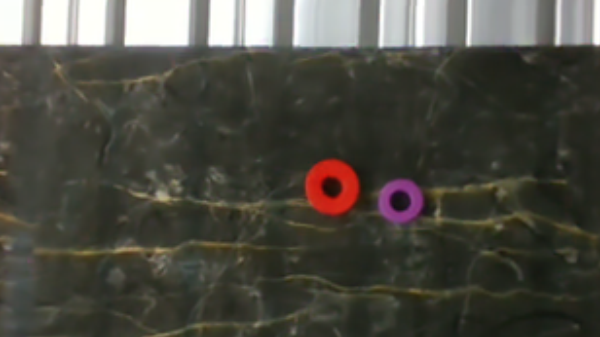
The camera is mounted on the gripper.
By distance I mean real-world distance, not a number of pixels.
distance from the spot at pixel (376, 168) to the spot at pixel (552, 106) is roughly 8.3 centimetres
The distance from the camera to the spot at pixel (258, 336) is 39.5 centimetres.
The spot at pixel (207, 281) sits 39.9 centimetres from the camera.
